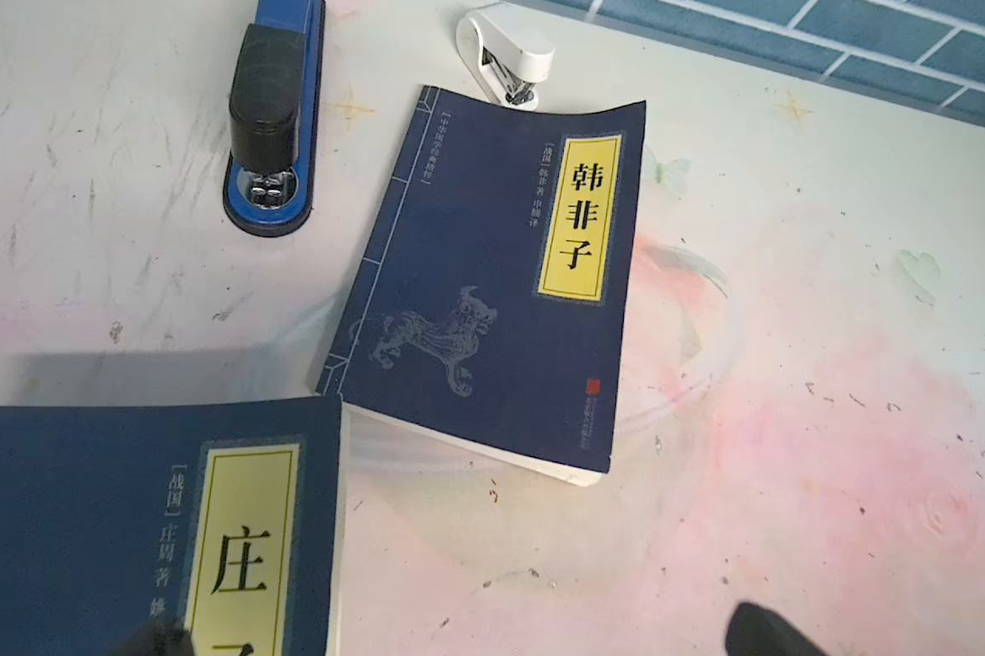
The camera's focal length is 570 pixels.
Vertical direction in the photo, the yellow title label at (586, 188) to the small white stapler at (506, 55): up.
For the blue stapler at (282, 47) to get to the small white stapler at (506, 55), it must be dragged across the image to the right.
To get to the spot where the yellow title label at (586, 188) is, the book at (478, 336) should go, by the camera's axes, 5.7 centimetres to the right, 7.0 centimetres up and 3.0 centimetres forward.
The way the book must go, vertically in the frame, to land at the blue stapler at (282, 47) is up.
